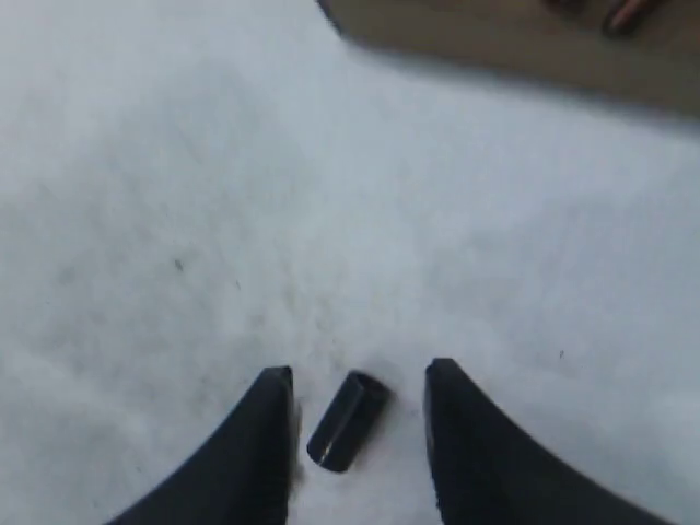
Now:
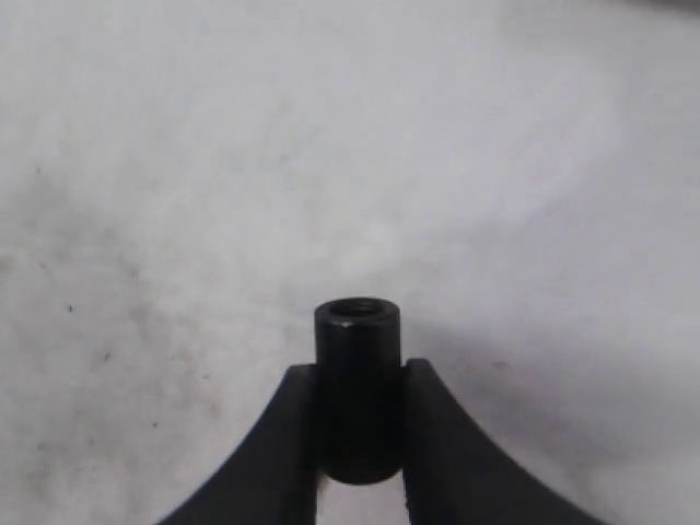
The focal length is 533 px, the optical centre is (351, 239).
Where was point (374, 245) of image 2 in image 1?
[493, 299]
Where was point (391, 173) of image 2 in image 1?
[513, 246]
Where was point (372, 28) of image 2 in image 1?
[512, 137]
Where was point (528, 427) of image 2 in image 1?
[601, 456]
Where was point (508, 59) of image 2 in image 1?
[616, 174]
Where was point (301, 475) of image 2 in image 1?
on the gripper
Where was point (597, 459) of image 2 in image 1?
[652, 488]
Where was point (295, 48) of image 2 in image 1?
[450, 144]
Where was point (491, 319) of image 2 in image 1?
[580, 369]
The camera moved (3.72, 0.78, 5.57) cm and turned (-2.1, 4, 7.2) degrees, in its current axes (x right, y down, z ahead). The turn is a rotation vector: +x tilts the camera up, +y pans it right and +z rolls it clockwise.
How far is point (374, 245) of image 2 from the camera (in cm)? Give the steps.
In image 1: (493, 299)
Lens distortion: small
Without the rotation = (493, 299) rotated by (2.1, -4, -7.2) degrees = (459, 263)
Parallax in x = 459 - 374 = 85 px
Pixels from centre = 459 - 351 = 108 px
Depth = (focal length * move right - pixels from centre * move ahead) / parallax = (533 * 3.72 - 108 * 5.57) / 85 = (1982.76 - 601.56) / 85 = 1381.2 / 85 = 16.2 cm
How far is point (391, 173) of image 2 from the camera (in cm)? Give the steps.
In image 1: (513, 246)
Lens distortion: small
Without the rotation = (513, 246) rotated by (2.1, -4, -7.2) degrees = (472, 209)
Parallax in x = 472 - 391 = 81 px
Pixels from centre = 472 - 351 = 121 px
Depth = (focal length * move right - pixels from centre * move ahead) / parallax = (533 * 3.72 - 121 * 5.57) / 81 = (1982.76 - 673.97) / 81 = 1308.79 / 81 = 16.2 cm
